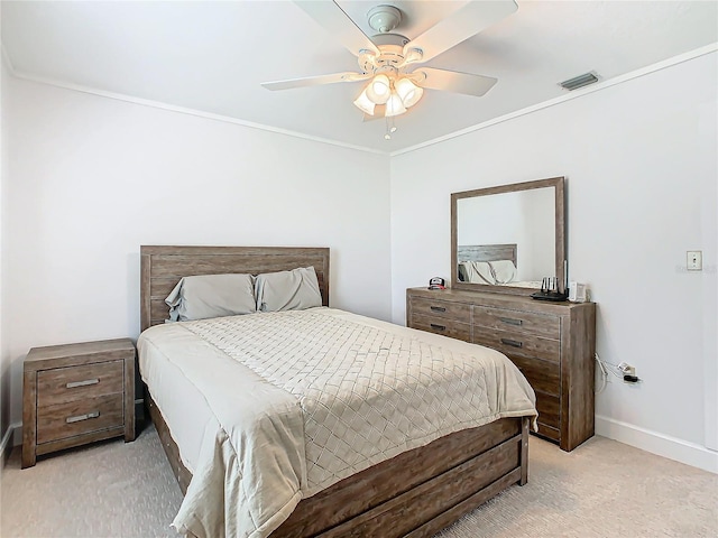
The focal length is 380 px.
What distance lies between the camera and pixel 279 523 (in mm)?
1149

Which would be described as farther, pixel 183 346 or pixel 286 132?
pixel 286 132

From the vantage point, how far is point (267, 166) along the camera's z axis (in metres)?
3.66

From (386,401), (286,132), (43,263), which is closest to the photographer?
(386,401)

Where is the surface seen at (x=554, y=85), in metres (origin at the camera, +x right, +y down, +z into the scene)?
(1.40, -1.31, 2.71)

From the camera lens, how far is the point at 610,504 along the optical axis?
75.4 inches

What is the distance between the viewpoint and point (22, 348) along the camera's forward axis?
2.59 metres

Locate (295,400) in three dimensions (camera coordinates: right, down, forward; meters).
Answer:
(-0.23, 0.47, 1.37)

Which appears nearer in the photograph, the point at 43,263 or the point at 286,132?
the point at 43,263

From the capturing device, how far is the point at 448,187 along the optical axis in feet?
12.9

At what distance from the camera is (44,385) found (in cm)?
230

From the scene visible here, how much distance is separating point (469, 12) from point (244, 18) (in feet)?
3.79

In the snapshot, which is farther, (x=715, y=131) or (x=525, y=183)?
(x=525, y=183)

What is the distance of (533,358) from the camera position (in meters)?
2.67

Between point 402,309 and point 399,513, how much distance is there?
2996 mm

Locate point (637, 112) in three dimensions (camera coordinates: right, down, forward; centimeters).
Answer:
(186, -105, 254)

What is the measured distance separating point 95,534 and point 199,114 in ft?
9.69

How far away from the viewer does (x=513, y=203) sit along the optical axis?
10.7 ft

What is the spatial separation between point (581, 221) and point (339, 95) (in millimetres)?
2050

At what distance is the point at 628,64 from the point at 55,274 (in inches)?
162

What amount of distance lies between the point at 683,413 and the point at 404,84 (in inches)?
102

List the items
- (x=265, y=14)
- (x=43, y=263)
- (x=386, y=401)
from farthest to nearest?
(x=43, y=263) > (x=265, y=14) > (x=386, y=401)

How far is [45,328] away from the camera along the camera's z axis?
2.66 m
